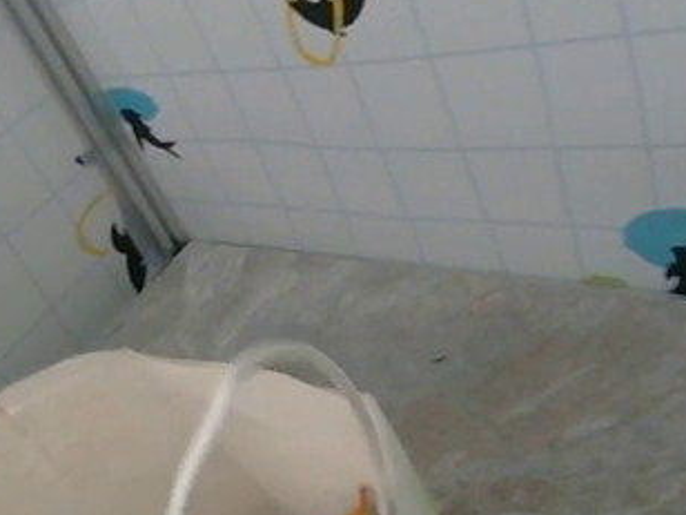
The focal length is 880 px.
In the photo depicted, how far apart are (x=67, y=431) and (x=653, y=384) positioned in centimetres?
37.9

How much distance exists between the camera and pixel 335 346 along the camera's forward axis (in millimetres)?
719

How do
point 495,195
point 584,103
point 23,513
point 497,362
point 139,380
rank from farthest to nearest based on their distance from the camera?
point 495,195 → point 497,362 → point 584,103 → point 23,513 → point 139,380

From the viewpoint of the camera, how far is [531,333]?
64.9 centimetres

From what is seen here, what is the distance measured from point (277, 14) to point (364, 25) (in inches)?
3.15

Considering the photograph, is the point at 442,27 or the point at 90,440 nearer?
the point at 90,440

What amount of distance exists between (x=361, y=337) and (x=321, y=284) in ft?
0.31

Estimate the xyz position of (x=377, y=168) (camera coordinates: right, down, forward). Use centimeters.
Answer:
(2.8, -7.5, 74.1)

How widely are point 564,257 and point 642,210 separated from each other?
86mm

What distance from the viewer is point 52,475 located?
1.200ft

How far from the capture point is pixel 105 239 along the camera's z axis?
943mm

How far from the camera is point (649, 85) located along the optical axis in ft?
1.82

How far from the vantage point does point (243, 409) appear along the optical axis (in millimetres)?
330

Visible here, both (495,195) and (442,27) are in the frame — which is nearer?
(442,27)

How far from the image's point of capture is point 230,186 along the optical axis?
0.88m

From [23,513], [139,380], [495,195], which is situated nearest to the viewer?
[139,380]

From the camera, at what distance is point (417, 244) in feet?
2.56

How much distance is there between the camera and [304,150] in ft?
2.55

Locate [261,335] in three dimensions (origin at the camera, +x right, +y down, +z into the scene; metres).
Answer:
(-0.072, 0.068, 0.767)

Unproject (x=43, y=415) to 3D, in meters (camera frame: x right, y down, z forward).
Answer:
(-0.124, 0.065, 0.352)

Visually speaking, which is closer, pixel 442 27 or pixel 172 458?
pixel 172 458

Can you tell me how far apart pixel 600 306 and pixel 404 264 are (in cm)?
18.6

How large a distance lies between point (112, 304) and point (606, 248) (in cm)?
54.1
